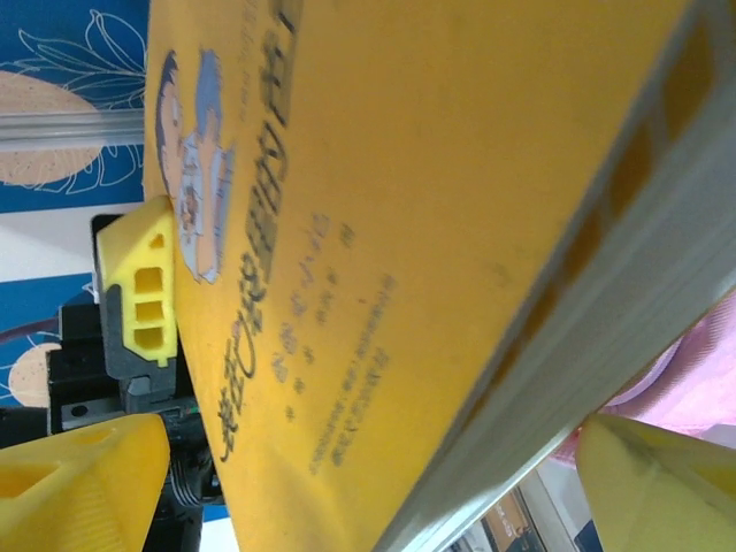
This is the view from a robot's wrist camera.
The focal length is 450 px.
the student bag at x=690, y=368 depth (from camera): 21.3 cm
shallower of point x=98, y=193 and point x=308, y=306: point x=308, y=306
dist point x=722, y=413 to the yellow book at x=380, y=230: 24.1 cm
point x=116, y=86 depth (from camera): 65.2 cm
straight-line distance the student bag at x=690, y=368 to point x=282, y=482: 20.8 cm
depth of point x=357, y=423: 6.8 cm
depth of the yellow book at x=380, y=230: 5.9 cm
